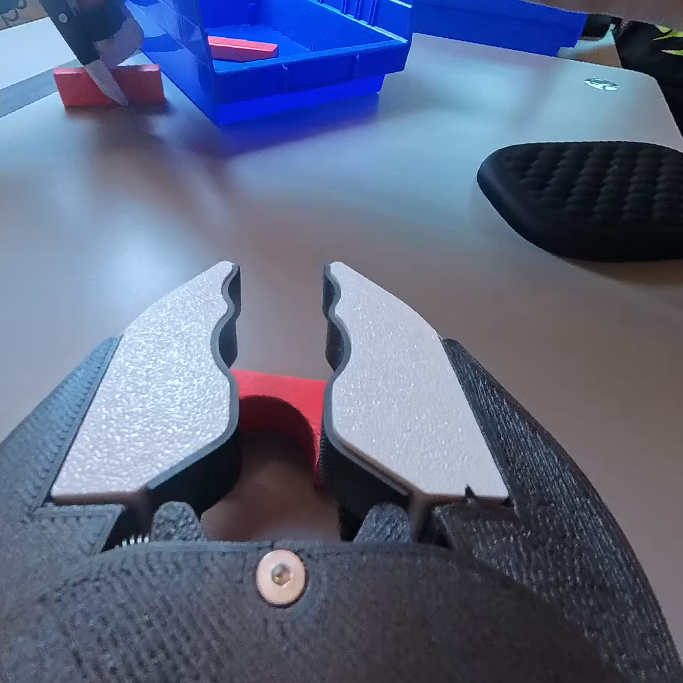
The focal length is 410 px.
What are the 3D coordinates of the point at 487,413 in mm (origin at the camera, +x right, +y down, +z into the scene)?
(26, 12, 83)

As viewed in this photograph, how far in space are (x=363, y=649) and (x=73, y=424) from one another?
0.185ft

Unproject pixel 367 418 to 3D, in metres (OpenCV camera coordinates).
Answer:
(0.004, 0.013, 0.079)

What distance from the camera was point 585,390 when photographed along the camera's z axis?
0.730 feet

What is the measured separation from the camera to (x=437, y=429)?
0.258ft

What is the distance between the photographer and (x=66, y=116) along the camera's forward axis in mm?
312

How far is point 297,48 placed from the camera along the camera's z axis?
469 millimetres

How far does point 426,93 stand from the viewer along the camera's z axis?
431mm

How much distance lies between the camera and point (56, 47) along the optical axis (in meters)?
0.399

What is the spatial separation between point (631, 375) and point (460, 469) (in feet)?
0.661

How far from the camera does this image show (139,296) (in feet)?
0.690

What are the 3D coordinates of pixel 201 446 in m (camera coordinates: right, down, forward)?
(-0.024, 0.017, 0.069)

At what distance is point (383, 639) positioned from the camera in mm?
50

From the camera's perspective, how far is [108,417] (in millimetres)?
71
